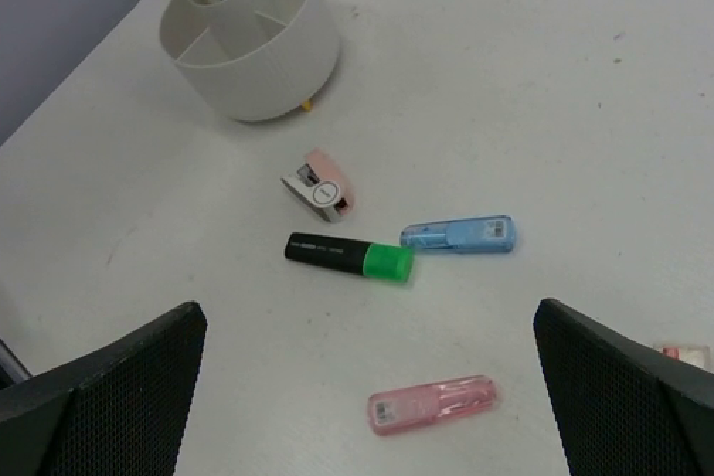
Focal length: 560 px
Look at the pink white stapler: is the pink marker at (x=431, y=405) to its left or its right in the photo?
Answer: right
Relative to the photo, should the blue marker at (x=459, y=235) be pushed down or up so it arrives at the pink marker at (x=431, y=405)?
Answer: down
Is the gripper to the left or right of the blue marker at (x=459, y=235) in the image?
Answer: left
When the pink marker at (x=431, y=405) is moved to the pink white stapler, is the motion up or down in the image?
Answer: up
